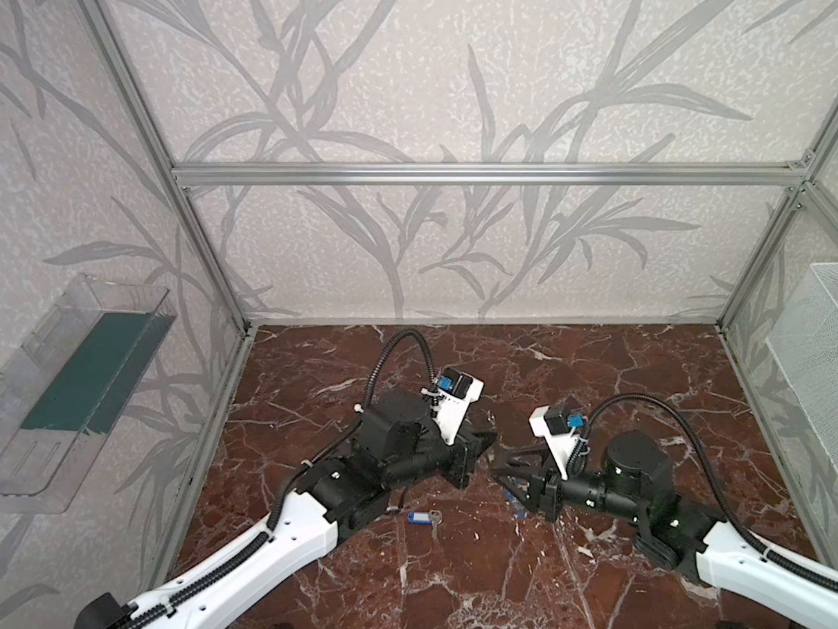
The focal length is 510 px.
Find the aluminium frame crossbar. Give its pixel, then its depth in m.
(767, 175), 0.973 m
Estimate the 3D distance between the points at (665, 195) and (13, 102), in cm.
106.2
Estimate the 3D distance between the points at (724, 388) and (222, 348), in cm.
116.6
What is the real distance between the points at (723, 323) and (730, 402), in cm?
26.1
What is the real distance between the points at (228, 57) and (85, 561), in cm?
82.4
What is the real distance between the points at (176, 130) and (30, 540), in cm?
69.8
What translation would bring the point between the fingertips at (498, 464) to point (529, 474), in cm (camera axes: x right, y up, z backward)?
3.6, 0.0, 6.6
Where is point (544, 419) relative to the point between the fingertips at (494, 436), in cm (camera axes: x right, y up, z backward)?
5.6, 3.5, 9.7
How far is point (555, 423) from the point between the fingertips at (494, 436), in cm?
13.0
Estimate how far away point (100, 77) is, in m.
0.805
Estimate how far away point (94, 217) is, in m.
0.799
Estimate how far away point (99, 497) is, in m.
0.811
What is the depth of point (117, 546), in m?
0.842
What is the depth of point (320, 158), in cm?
96.6
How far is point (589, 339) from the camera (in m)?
1.221
